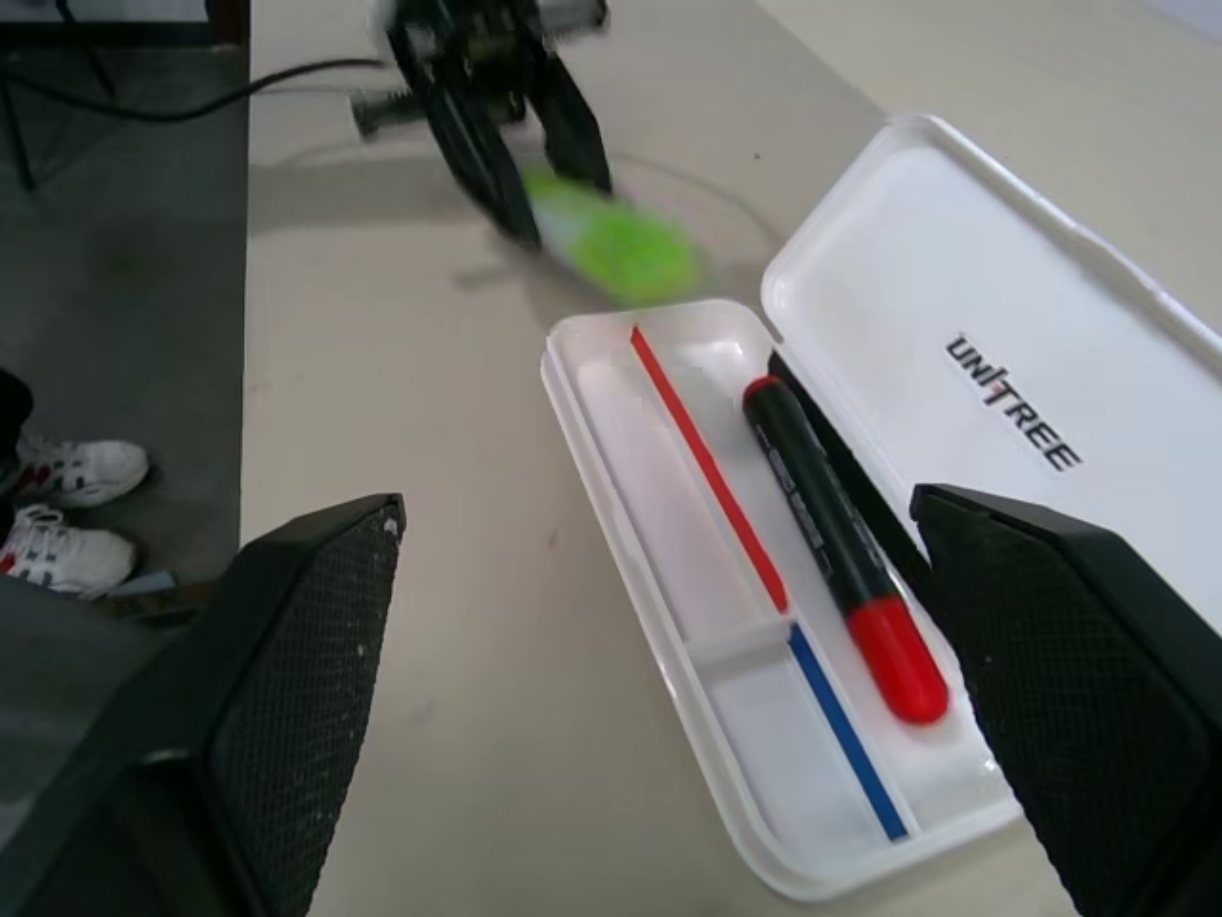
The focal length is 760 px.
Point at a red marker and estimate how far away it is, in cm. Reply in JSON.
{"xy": [905, 673], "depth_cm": 21.5}
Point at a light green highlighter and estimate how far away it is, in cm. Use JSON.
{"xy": [625, 249], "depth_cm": 28.2}
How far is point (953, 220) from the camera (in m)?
0.240
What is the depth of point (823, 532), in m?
0.243
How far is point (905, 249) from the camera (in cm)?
25.5
